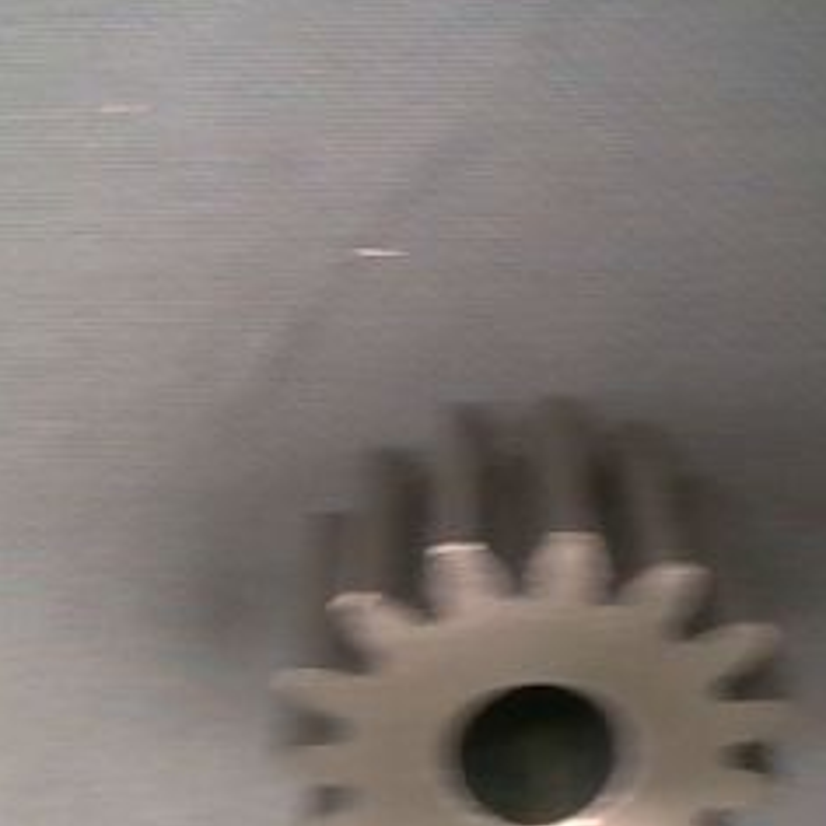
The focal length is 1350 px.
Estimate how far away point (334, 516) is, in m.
0.127
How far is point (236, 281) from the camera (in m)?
0.115
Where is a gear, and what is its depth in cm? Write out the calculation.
Position in the image: (540, 736)
Edge pixels: (290, 699), (780, 643)
Apparent size = √((780 - 290)² + (699 - 643)²) = 493 px
Actual size ≈ 3.9 cm
Depth = focal length · actual size / apparent size = 1350 · 3.9 / 493 = 10.7 cm
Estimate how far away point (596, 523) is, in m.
0.109
